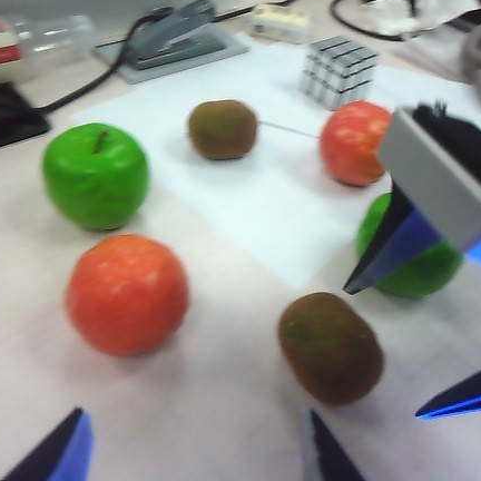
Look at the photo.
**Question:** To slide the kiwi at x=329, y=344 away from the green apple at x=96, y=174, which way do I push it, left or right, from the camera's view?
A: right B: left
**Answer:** A: right

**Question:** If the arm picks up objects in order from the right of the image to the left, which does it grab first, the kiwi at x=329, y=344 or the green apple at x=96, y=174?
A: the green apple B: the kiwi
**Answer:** B: the kiwi

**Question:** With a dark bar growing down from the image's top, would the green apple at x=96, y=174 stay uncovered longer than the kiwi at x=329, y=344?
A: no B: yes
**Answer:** A: no

